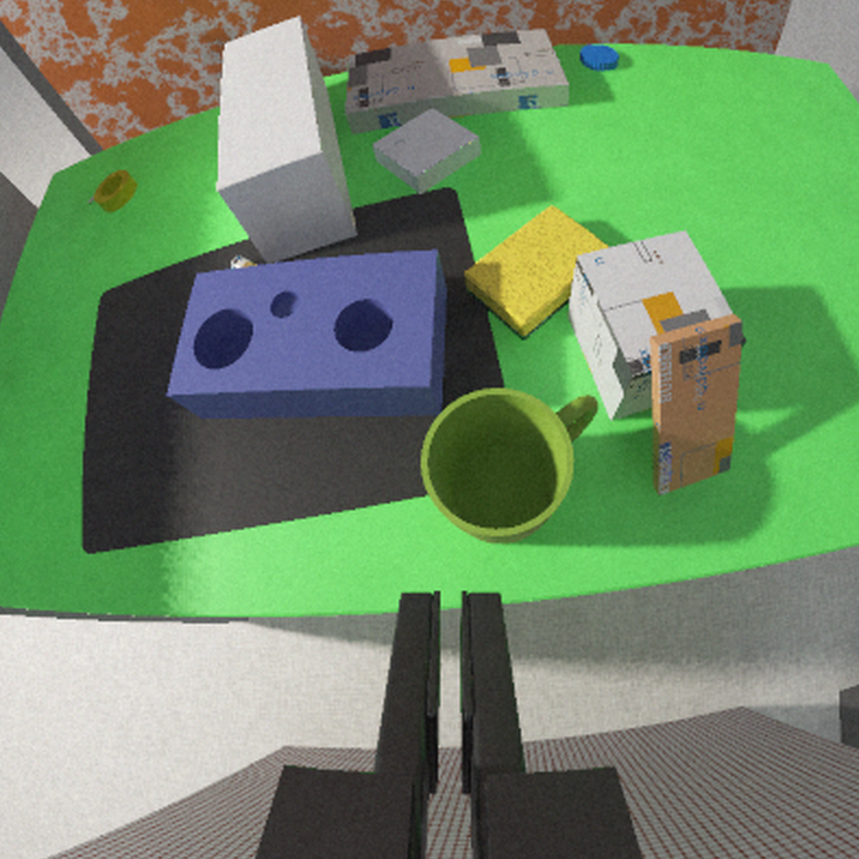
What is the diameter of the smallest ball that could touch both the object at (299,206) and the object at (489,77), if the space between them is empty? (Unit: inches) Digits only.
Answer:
0.6
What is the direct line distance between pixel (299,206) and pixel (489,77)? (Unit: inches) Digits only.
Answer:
9.4
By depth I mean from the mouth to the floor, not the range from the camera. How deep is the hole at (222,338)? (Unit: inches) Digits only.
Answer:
1.5
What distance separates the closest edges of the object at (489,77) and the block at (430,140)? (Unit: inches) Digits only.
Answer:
0.3
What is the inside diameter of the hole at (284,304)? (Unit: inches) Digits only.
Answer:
0.9
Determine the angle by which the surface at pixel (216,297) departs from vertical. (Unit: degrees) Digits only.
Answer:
89
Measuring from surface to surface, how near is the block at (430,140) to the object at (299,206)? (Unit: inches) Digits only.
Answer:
1.3
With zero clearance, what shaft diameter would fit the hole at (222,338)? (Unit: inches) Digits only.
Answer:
1.9
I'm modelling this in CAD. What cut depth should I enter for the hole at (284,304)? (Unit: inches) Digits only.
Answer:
0.3
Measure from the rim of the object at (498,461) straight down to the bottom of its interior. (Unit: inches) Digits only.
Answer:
3.1
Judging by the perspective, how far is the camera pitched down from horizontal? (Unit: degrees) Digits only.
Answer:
70
